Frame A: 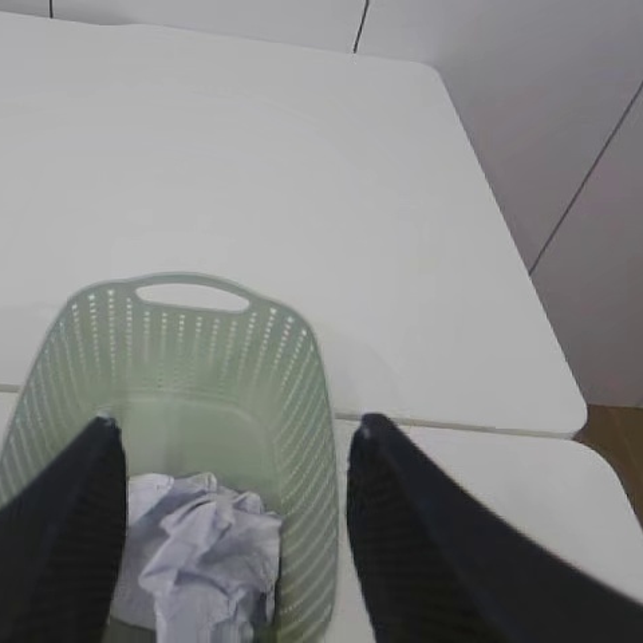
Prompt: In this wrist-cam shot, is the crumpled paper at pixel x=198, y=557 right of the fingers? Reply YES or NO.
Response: NO.

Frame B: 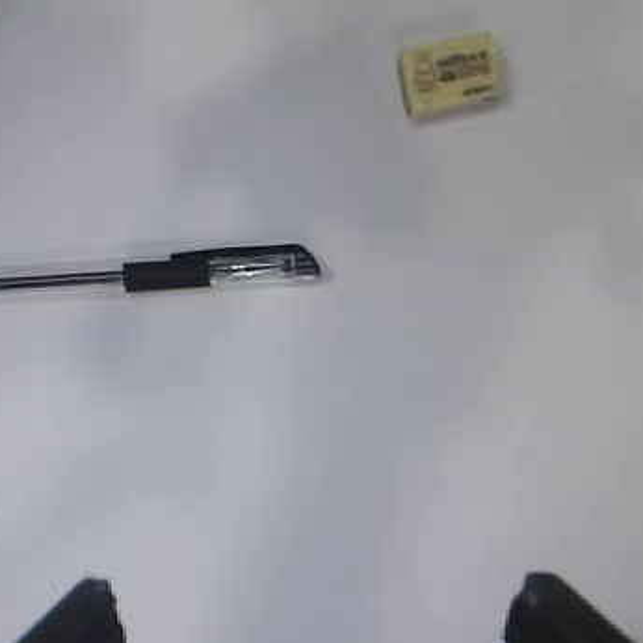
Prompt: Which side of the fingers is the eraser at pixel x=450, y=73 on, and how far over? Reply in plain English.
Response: It comes to 5.3 centimetres to the right.

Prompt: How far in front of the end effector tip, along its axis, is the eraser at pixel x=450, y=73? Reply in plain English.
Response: About 23.3 centimetres along the axis.

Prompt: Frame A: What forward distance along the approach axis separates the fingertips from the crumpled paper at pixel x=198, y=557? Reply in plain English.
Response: 12.0 centimetres more.

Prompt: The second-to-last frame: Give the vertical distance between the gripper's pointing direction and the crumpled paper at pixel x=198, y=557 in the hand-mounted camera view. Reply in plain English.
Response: You need 15.5 centimetres down.

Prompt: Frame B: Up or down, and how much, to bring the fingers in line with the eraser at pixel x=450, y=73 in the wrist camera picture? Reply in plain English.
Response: 4.9 centimetres up relative to the gripper axis.

